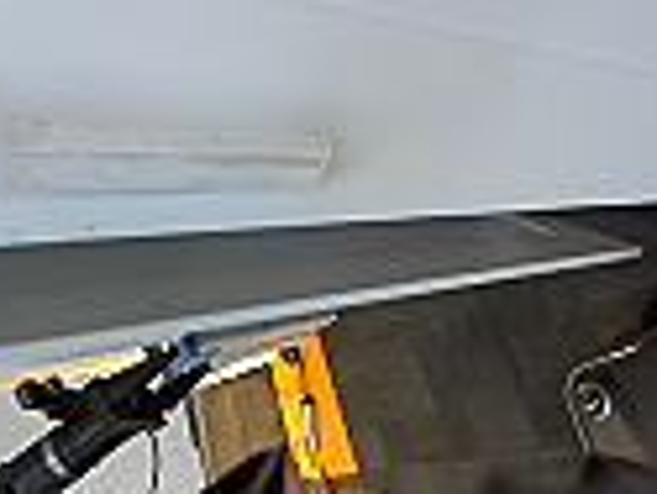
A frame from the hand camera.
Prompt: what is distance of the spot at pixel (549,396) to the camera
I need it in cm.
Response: Close to 109.2 cm.

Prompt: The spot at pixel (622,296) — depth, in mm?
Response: 923 mm from the camera.

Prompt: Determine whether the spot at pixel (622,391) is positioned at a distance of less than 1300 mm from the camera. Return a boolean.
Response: true

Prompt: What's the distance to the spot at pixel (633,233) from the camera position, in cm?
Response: 89.5 cm.

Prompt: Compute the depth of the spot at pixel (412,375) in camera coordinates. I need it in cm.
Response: Around 158.8 cm.

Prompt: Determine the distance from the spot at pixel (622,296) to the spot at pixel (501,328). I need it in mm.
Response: Approximately 345 mm.

